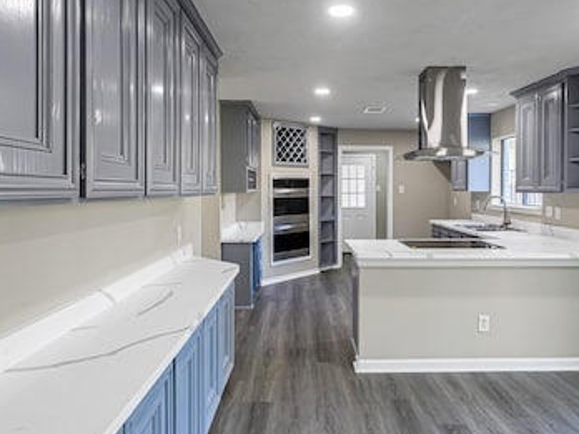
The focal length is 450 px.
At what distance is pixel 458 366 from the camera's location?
11.4 feet

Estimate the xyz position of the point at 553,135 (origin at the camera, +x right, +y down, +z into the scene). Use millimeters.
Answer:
(2299, -718, 3804)

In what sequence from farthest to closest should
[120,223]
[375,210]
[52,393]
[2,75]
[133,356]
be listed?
[375,210], [120,223], [133,356], [52,393], [2,75]

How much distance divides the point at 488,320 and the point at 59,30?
339cm

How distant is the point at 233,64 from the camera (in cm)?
350

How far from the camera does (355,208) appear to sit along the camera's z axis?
839 cm

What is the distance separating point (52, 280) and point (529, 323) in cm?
329

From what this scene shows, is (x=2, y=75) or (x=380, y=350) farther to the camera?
(x=380, y=350)

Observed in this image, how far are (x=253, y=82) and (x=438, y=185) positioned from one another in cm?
453

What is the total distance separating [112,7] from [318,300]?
4.51m

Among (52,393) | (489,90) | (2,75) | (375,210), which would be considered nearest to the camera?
(2,75)

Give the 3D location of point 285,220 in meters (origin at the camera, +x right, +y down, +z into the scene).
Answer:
(-0.05, 0.02, 6.46)

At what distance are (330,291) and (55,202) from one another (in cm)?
498

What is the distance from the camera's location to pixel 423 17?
2489 mm

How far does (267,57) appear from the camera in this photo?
331 centimetres

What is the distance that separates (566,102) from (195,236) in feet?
10.8

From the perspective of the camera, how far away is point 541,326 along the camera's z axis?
137 inches

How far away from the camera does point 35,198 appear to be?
42.0 inches

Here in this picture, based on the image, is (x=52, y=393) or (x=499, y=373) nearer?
(x=52, y=393)

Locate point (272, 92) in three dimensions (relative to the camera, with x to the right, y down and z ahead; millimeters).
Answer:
(-176, -1300, 4547)

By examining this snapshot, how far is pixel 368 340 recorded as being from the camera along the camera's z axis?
3.46 meters

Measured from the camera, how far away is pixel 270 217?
6231mm

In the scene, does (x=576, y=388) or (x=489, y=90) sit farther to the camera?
(x=489, y=90)
